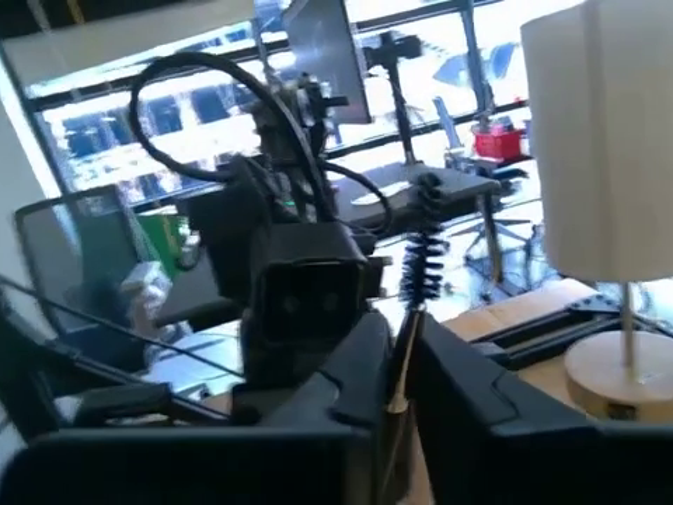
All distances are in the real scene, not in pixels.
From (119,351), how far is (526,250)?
2.409m

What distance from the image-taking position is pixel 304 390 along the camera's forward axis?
0.068 m

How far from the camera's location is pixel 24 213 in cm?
196.1

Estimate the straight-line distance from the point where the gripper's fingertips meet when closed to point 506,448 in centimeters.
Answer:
5.5

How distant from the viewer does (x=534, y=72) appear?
0.391m

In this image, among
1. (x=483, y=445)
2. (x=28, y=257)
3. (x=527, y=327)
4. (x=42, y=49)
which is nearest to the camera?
(x=483, y=445)

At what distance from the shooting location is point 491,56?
3.027 meters

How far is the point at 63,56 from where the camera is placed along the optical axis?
107.97 inches

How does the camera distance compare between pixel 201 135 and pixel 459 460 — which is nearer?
pixel 459 460

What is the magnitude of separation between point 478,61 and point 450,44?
22.1 cm

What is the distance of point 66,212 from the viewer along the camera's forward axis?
202.7 cm

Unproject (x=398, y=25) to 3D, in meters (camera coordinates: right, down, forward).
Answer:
(0.411, -1.482, 2.947)

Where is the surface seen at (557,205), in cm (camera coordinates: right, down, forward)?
(21.3, -4.5, 42.6)

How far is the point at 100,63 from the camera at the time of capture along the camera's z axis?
2786 millimetres

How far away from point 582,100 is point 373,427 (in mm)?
394

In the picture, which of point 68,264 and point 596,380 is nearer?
point 596,380

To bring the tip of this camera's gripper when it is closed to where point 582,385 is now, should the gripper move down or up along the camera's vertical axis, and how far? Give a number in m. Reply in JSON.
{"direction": "down", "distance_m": 0.129}

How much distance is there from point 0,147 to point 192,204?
2916 millimetres

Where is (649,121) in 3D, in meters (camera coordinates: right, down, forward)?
(0.253, -0.106, 0.351)

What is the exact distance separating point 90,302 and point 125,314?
0.157 meters

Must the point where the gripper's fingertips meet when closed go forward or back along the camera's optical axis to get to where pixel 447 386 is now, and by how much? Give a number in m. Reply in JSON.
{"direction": "back", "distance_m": 0.035}

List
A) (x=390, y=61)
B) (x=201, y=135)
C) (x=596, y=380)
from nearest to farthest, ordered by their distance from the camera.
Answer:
1. (x=596, y=380)
2. (x=390, y=61)
3. (x=201, y=135)

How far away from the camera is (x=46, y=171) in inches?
108.76

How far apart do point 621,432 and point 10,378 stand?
1.932 feet

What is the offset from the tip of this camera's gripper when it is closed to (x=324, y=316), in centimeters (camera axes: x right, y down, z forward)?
(-2.1, 1.0, 9.6)

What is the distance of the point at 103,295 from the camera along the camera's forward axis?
202.0 cm

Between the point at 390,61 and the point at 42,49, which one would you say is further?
the point at 42,49
